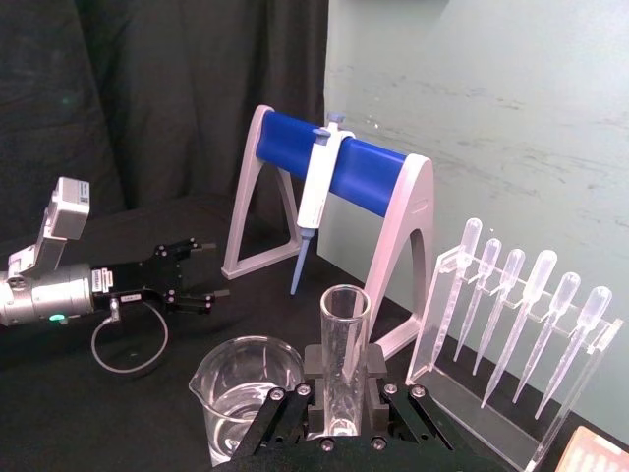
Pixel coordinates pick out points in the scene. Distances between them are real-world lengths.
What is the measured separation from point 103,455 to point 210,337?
18.5cm

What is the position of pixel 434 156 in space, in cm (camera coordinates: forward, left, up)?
(81.6, -25.6, 16.9)

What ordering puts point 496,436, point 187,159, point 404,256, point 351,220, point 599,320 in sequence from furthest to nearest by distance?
point 351,220, point 404,256, point 187,159, point 496,436, point 599,320

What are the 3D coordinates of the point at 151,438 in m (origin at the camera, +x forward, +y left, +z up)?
(0.404, 0.171, -0.212)

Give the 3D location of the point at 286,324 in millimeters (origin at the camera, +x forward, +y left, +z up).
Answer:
(575, 40, -130)

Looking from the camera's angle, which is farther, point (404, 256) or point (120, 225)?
point (404, 256)

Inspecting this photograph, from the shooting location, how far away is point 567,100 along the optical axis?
0.617m

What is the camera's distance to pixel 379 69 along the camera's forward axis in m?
0.849

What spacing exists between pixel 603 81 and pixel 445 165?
29.1 cm

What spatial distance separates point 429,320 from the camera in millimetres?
430

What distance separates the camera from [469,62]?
27.90 inches

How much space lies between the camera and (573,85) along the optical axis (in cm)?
60.4

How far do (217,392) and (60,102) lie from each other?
602 millimetres

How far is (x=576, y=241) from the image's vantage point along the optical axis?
0.667 m

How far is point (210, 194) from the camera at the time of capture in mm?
948

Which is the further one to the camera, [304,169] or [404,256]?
[404,256]

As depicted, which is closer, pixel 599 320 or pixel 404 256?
pixel 599 320

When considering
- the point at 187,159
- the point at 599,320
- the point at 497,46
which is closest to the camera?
the point at 599,320

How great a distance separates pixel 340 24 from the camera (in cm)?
88.8

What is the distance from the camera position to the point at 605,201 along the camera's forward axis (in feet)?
2.029

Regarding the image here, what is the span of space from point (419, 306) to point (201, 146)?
62.2 centimetres

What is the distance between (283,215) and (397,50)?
509mm

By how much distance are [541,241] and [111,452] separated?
0.735 meters
